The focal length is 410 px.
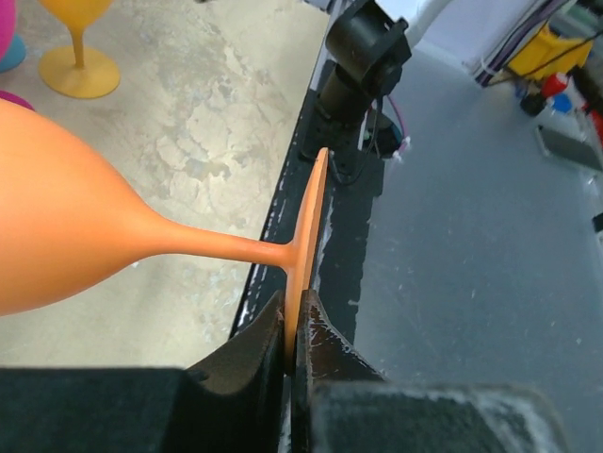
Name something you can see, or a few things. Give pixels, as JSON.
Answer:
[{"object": "glass", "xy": [57, 241]}]

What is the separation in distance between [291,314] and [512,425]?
0.300ft

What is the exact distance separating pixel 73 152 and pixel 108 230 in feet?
0.093

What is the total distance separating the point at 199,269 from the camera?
37.7 cm

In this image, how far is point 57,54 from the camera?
1.432 ft

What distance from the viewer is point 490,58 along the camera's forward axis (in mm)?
709

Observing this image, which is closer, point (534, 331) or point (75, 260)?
point (75, 260)

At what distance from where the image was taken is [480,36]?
2.294 ft

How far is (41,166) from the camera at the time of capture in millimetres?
123

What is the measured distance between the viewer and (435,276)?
1.520 ft

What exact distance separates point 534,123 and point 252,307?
2.148 ft

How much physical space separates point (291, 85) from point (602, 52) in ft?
3.362

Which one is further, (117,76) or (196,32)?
(196,32)

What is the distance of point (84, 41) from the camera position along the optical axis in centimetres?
46.1

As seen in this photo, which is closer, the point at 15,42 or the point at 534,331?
the point at 15,42

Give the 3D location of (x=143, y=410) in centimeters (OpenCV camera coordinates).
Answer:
(-1.3, 1.5, 3.3)

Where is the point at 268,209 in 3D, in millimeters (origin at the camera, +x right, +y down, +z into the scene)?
(-34, -19, 438)

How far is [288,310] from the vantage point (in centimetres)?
12.3
